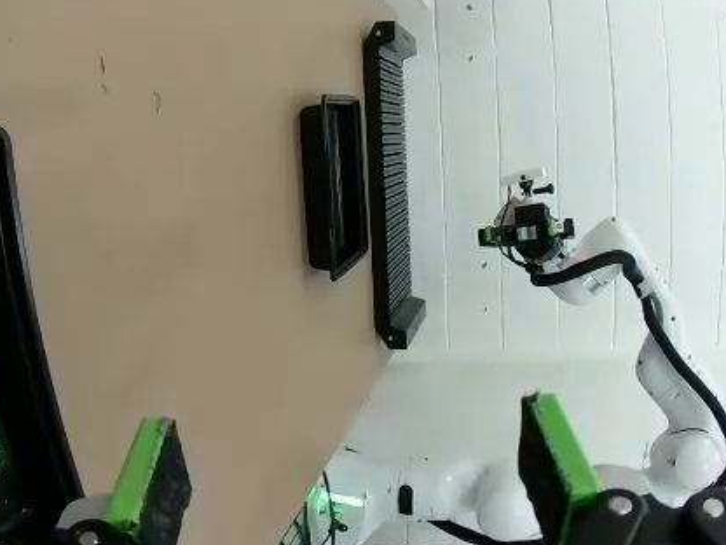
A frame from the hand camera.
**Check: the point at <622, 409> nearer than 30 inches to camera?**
No.

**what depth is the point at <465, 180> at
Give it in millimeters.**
The range from the camera to the point at <465, 180> is 2055 millimeters.

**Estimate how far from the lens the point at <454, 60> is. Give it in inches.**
From where the picture was taken, the point at <454, 60> is about 77.8 inches away.

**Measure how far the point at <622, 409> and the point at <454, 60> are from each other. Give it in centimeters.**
The distance from the point at <622, 409> to the point at <454, 60> is 132.2 centimeters.

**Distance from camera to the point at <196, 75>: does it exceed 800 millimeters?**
No.

